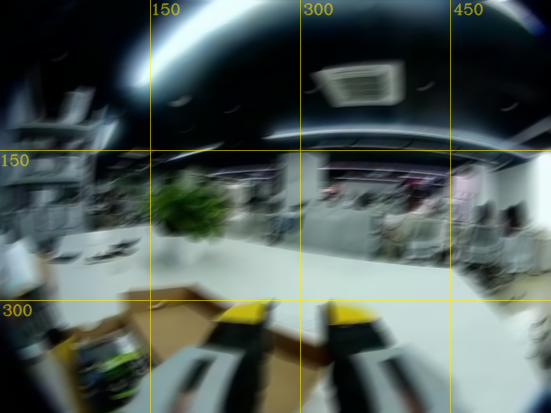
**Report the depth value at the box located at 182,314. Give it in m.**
The box located at 182,314 sits about 0.29 m away.

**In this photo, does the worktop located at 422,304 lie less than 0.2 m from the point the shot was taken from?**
Nope

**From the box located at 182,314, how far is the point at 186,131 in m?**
That's roughly 4.40 m.

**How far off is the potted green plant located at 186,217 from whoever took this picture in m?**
Close to 0.68 m.

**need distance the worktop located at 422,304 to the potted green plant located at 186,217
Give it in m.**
About 0.85 m, straight-line.

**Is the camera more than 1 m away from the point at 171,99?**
Yep

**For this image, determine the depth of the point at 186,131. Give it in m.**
Its depth is about 3.81 m.

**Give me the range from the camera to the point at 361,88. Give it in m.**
Close to 1.95 m.

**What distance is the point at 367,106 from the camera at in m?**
Roughly 2.57 m.

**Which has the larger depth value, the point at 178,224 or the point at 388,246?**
That would be the point at 388,246.

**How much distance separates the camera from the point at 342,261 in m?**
Roughly 0.84 m from the viewpoint.

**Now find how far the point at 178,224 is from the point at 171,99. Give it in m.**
I'd say 2.95 m.

